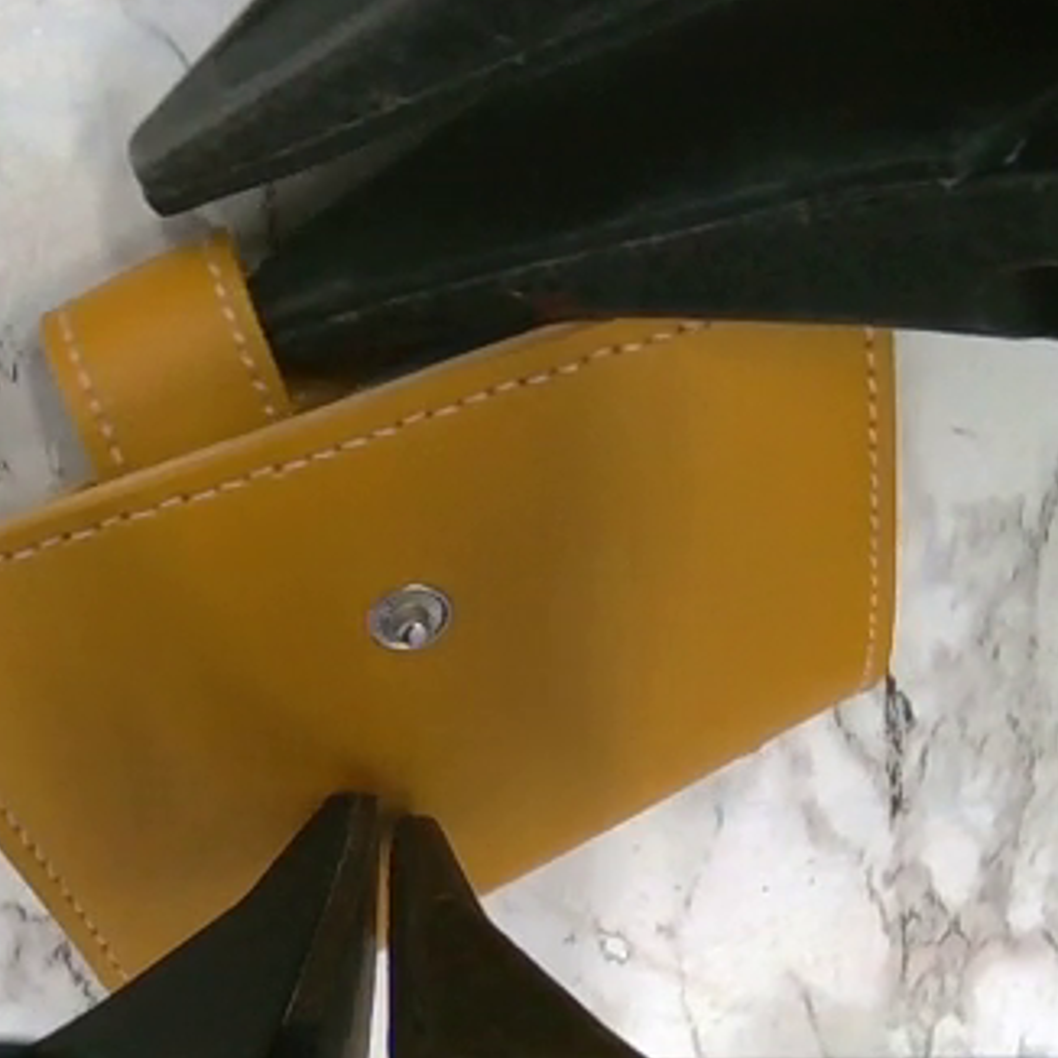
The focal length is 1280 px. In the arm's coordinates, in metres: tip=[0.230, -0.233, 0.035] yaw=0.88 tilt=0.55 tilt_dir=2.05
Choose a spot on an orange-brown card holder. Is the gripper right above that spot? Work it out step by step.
Orange-brown card holder: at (455, 644)
Spot straight below the gripper: (344, 772)
Offset right in the image ≈ 0.008 m
Offset up in the image ≈ 0.026 m
Image right, in the arm's axes = (cos(yaw), sin(yaw)) = (cos(0.88), sin(0.88)) = (0.637, 0.771)
Image up, in the arm's axes = (-sin(yaw), cos(yaw)) = (-0.771, 0.637)
Move = offset right * image right + offset up * image up = 0.008 * (0.637, 0.771) + 0.026 * (-0.771, 0.637) = (-0.015, 0.023) m
Goal = tip + move = (0.230, -0.233) + (-0.015, 0.023) = (0.215, -0.210) m
Distance to move = sqrt((-0.015)^2 + 0.023^2) = 0.027 m
Lined up (within 0.02 m)? 0.027 >= 0.02, so no
